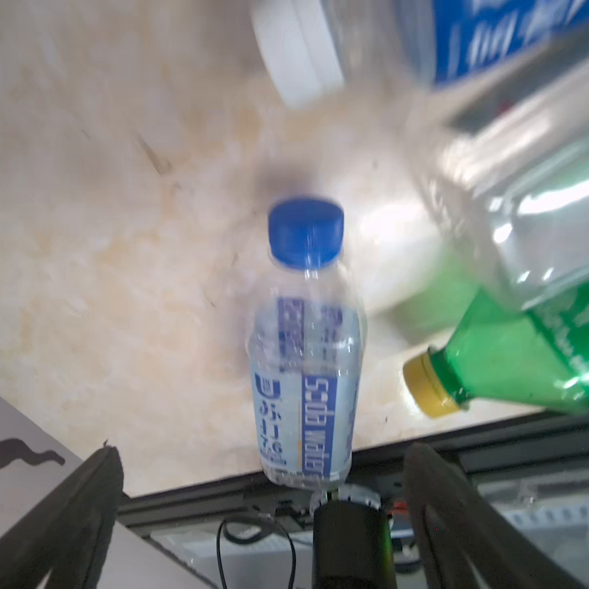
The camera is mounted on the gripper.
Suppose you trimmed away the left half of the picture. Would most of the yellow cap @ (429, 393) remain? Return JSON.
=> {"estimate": "yes"}
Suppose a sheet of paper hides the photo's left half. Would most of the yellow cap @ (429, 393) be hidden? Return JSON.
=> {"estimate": "no"}
